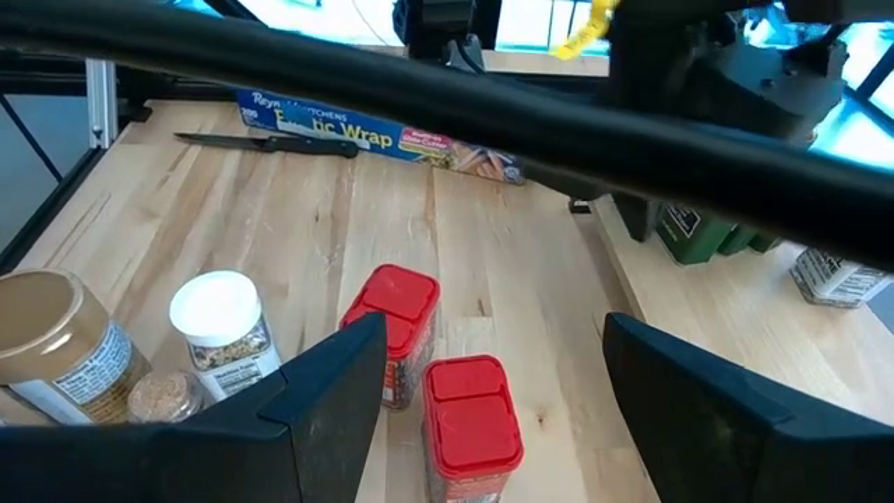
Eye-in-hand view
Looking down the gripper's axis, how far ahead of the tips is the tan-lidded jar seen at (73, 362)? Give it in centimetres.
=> Around 10.6 cm
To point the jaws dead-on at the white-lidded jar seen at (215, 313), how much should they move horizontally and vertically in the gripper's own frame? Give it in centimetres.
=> 14.1 cm left / 6.1 cm down
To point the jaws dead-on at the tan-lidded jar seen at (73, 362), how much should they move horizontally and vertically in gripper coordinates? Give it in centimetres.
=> 21.3 cm left / 8.2 cm down
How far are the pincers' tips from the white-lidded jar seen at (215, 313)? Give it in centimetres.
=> Around 19.5 cm
